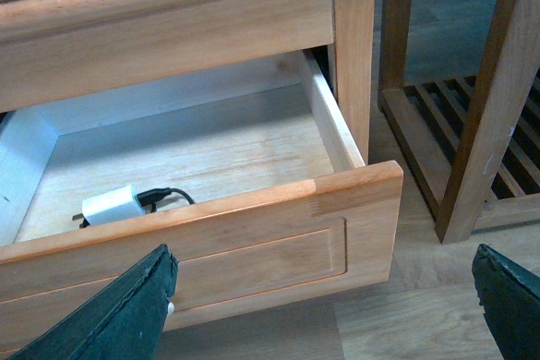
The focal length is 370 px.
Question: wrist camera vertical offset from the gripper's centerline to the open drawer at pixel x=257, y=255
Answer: 11.3 cm down

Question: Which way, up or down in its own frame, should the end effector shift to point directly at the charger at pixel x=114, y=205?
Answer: down

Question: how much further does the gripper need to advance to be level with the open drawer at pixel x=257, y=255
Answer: about 12.1 cm

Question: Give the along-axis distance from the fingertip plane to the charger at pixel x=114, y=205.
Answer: about 21.0 cm

